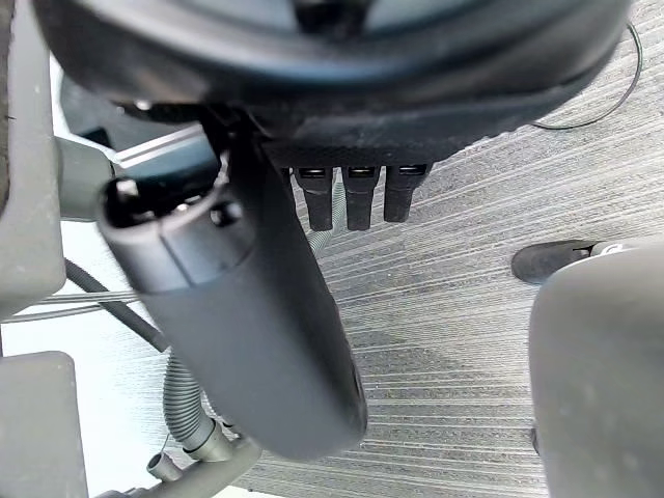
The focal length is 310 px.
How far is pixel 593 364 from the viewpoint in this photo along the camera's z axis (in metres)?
0.144

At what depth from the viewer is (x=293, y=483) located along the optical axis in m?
0.801

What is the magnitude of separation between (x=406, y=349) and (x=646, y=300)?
59.8 centimetres

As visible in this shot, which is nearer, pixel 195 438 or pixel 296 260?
pixel 296 260

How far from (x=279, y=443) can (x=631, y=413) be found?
15.3 cm

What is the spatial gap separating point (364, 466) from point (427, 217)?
1.873ft

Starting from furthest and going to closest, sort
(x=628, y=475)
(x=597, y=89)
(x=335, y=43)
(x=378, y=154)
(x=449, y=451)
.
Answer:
(x=449, y=451) → (x=597, y=89) → (x=628, y=475) → (x=378, y=154) → (x=335, y=43)

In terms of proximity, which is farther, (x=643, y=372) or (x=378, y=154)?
(x=643, y=372)

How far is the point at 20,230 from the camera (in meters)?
0.168

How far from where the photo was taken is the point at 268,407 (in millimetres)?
63

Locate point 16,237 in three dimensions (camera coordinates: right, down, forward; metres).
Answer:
(-0.170, -0.010, 0.166)

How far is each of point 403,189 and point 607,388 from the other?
0.420ft

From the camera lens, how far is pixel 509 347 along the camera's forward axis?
567 mm

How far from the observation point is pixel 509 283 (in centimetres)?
56.5

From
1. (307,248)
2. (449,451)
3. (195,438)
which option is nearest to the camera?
(307,248)

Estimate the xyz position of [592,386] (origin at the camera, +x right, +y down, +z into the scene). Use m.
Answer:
(0.119, 0.061, 0.144)

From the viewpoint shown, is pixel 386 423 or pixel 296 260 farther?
pixel 386 423

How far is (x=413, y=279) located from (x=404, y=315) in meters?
0.080

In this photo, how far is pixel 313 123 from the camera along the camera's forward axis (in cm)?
5.5

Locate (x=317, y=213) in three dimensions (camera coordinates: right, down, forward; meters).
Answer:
(-0.009, -0.022, 0.164)

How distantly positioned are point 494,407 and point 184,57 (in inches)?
27.30

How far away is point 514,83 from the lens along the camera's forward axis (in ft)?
0.157

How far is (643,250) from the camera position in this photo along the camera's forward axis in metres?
0.111
